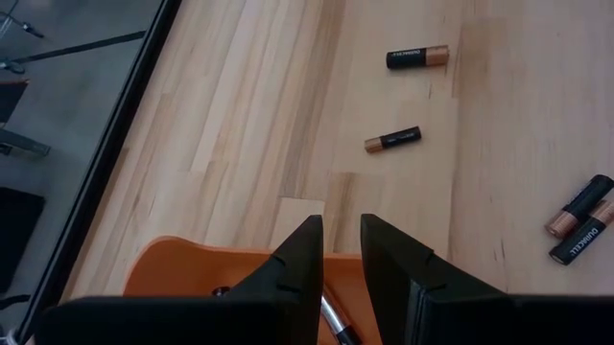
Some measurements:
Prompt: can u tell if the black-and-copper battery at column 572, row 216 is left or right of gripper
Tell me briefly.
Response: right

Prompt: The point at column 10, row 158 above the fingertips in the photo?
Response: Yes.

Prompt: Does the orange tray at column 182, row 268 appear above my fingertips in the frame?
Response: No.

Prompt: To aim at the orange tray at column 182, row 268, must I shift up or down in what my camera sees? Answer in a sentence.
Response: Nudge it down.

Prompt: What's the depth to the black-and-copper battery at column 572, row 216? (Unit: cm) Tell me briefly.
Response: 17.6 cm.

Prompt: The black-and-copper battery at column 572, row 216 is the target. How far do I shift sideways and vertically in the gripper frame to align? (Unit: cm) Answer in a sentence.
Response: You'd move 14.1 cm right and 2.7 cm down.

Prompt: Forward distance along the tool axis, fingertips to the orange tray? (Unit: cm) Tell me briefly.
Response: 9.0 cm more.

